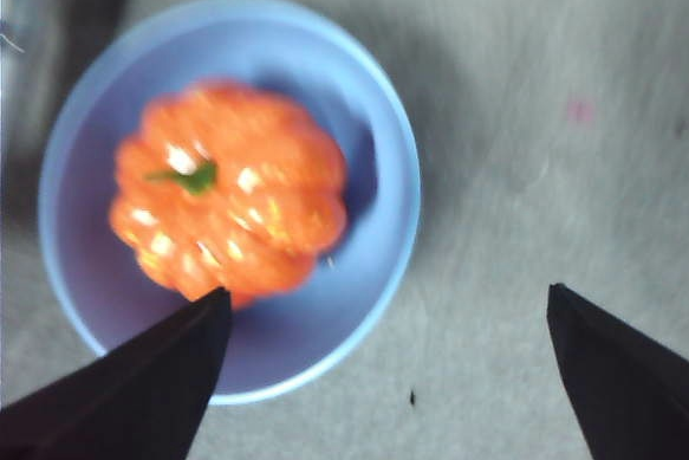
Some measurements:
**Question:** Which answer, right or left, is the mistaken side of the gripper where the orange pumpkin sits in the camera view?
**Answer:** right

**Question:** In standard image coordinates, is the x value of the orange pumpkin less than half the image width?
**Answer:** yes

